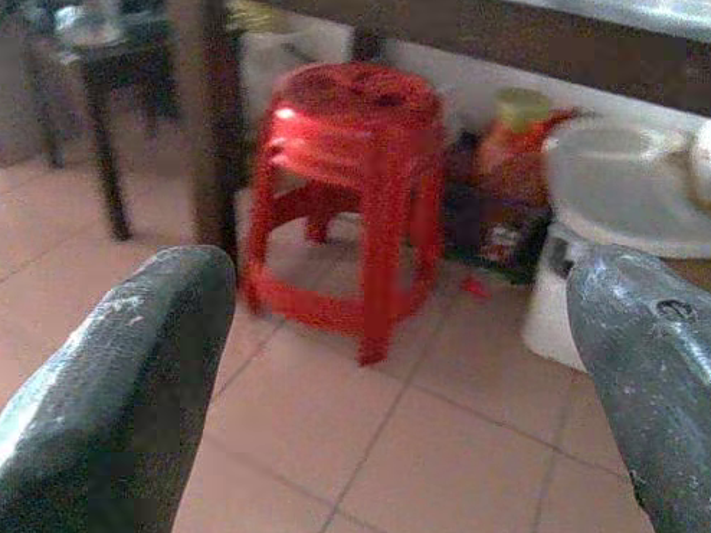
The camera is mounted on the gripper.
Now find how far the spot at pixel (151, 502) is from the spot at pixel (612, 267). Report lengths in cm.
7.1 centimeters

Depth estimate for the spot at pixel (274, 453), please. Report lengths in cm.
94.3 centimeters

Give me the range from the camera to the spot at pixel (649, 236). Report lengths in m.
0.975 meters

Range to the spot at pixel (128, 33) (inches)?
44.3 inches

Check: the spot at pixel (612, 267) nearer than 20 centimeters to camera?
Yes

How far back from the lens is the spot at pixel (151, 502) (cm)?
6.9 centimeters

